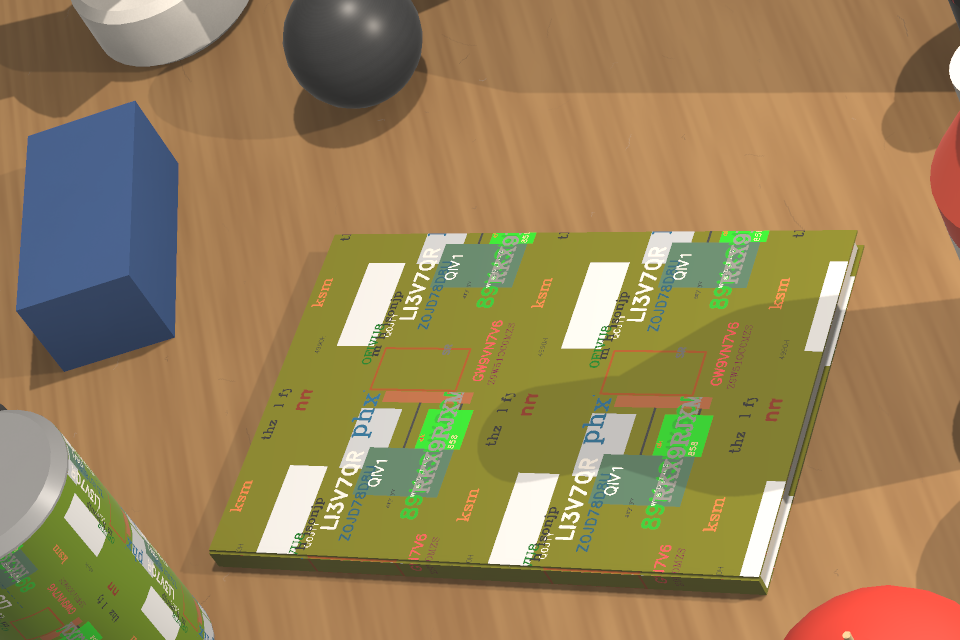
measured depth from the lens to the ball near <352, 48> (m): 1.201
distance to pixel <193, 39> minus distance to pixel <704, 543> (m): 0.271
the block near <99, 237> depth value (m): 1.194
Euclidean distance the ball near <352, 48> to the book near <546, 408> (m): 0.193
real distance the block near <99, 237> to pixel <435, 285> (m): 0.141
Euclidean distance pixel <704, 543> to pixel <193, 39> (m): 0.389
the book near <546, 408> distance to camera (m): 1.091
